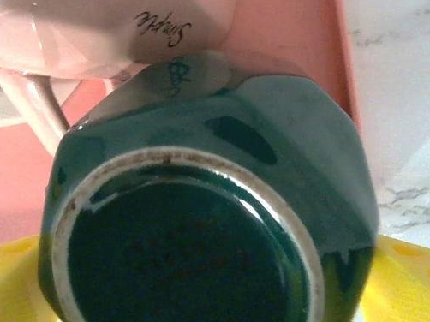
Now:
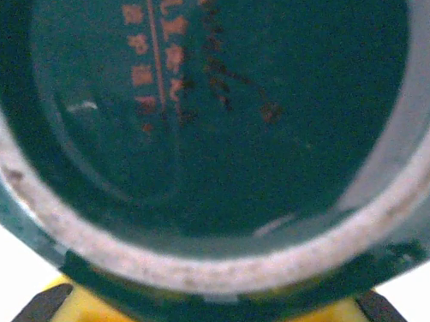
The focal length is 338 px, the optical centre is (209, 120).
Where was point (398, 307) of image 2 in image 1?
out of view
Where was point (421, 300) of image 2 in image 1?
out of view
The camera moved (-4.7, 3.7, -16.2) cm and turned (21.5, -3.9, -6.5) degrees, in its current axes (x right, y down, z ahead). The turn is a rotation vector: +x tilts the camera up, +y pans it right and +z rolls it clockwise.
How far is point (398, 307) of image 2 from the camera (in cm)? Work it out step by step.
In image 1: out of view, so can't triangulate
Depth ≈ 26.4 cm
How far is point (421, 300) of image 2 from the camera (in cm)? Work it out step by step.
In image 1: out of view, so can't triangulate
Depth ≈ 26.0 cm
